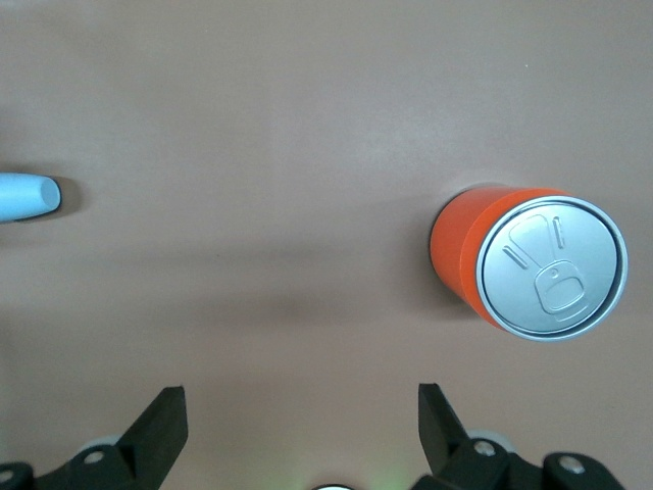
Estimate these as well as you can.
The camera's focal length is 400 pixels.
To line the gripper up with the can, it needs to move 23.7 cm to the right.
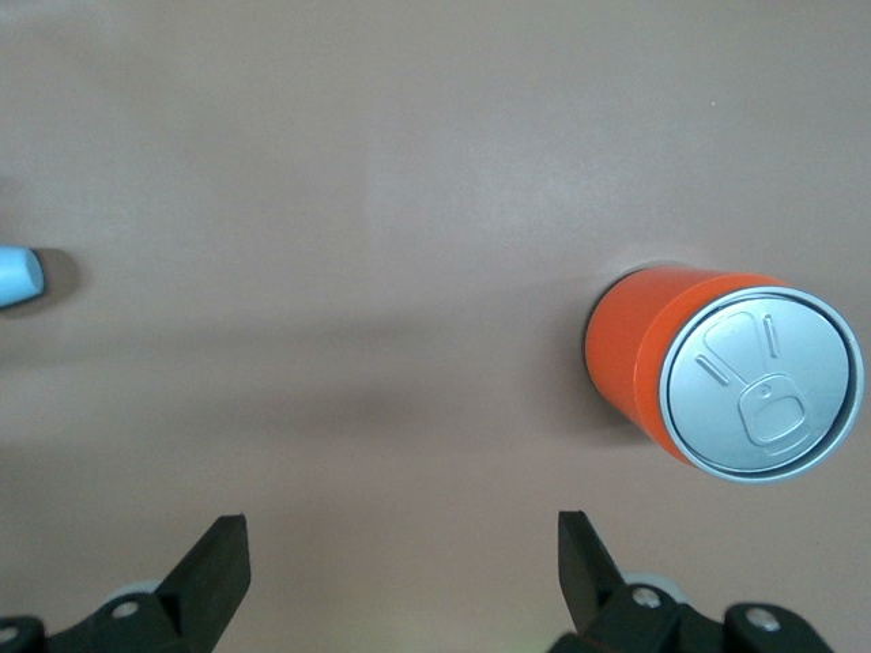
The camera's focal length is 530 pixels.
To line the gripper up with the can at (736,367), it needs to move 25.2 cm to the right.
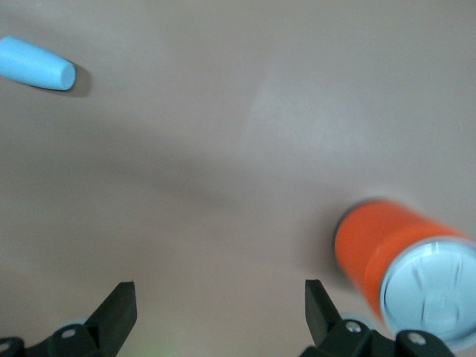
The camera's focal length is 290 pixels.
To line the gripper up with the orange can, it needs to move 24.6 cm to the right.
